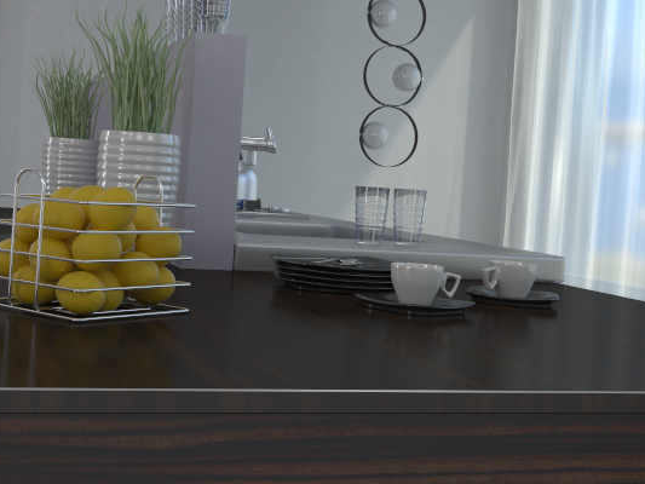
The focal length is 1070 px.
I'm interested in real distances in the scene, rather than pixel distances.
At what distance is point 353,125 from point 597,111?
1.49m

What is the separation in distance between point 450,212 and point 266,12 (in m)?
1.74

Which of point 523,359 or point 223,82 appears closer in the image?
point 523,359

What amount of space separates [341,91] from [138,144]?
4.85 m

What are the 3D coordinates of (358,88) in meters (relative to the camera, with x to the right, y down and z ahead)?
(0.22, -0.95, 6.65)

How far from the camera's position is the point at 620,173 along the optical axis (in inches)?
225

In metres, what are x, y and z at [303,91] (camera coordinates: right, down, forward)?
(-0.12, -0.92, 6.52)

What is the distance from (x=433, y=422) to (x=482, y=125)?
20.0 feet

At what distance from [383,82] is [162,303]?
5.37 m

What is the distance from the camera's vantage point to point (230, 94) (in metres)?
2.02

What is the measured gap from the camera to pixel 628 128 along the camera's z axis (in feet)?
18.7

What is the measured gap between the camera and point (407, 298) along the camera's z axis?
1590mm

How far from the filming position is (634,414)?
1066 mm

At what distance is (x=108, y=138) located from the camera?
6.09 ft

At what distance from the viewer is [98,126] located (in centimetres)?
319

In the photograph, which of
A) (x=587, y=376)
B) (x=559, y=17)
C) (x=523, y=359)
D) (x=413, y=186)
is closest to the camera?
(x=587, y=376)

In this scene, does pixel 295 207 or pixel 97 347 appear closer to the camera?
pixel 97 347

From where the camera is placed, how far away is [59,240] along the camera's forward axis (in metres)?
1.30

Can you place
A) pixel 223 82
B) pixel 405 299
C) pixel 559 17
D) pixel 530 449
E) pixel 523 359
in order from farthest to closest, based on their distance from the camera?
1. pixel 559 17
2. pixel 223 82
3. pixel 405 299
4. pixel 523 359
5. pixel 530 449

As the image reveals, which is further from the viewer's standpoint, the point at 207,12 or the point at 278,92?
the point at 278,92

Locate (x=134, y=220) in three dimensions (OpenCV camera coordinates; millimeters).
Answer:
(-243, -27, 1378)

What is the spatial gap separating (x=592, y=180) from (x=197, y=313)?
16.1ft

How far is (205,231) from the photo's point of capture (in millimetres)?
2021
